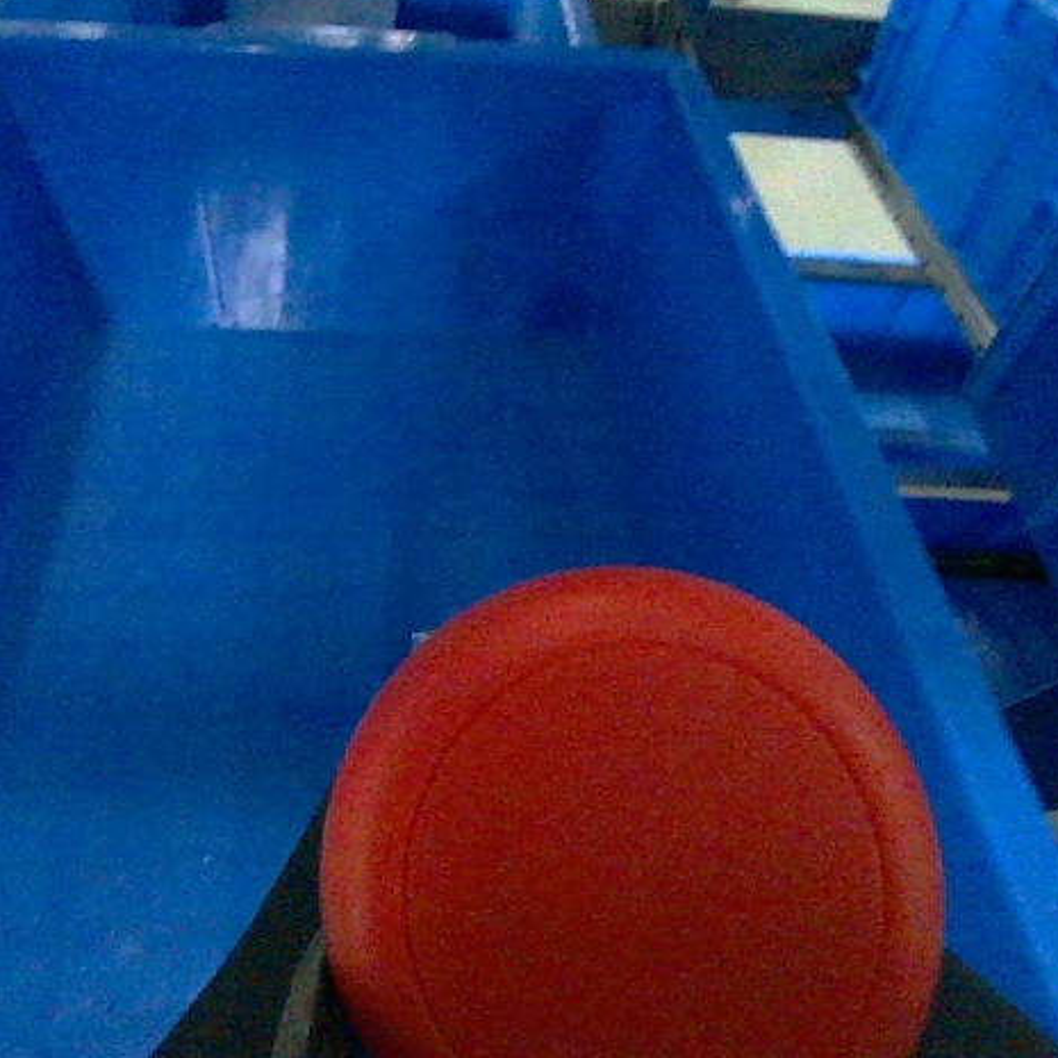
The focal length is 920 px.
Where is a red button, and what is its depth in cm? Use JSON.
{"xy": [635, 822], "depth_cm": 6.2}
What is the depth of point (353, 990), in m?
0.06
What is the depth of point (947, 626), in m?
0.26
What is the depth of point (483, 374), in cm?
55.7
